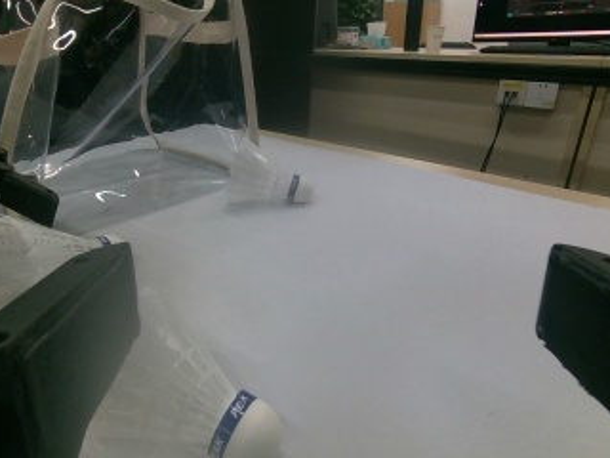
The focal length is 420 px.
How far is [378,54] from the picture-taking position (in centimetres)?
145.2

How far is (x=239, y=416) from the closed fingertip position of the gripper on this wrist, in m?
0.076

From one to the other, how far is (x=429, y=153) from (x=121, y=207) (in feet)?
4.245

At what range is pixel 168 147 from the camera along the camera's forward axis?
0.415 metres

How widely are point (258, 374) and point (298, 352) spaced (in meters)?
0.025

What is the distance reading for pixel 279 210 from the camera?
1.261 ft

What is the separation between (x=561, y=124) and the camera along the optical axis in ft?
4.017

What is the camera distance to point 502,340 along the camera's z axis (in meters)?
0.225

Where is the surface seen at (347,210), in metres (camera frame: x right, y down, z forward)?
(0.039, -0.017, 0.384)

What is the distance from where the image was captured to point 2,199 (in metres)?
0.264

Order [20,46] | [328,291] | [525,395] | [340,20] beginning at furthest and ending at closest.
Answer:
[340,20], [20,46], [328,291], [525,395]

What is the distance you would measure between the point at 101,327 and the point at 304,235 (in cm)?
26.6

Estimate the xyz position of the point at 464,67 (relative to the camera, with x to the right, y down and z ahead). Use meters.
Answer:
(0.510, -0.518, 1.332)

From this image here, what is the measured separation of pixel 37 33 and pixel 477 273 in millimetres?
337

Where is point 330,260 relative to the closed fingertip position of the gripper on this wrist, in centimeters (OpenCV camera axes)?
(1.1, 1.7, 19.0)

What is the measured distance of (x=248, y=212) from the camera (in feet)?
1.251

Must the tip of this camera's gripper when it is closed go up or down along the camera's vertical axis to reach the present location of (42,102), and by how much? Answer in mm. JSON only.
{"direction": "up", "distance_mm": 101}

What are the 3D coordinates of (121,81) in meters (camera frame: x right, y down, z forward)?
(-0.152, -0.122, 0.338)

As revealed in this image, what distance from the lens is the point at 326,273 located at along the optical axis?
0.286 meters

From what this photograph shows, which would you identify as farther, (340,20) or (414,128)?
(340,20)

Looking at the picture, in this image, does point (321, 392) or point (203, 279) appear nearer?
point (321, 392)

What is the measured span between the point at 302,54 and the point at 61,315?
127.7 cm

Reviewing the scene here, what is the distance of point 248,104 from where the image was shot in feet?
1.334

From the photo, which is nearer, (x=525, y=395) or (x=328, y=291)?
(x=525, y=395)

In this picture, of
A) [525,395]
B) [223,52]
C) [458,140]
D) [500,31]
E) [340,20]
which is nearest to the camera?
[525,395]

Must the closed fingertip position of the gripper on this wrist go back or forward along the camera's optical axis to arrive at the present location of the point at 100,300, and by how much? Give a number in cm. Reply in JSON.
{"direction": "back", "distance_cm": 3.8}

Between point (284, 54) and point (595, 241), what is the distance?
105.2 centimetres
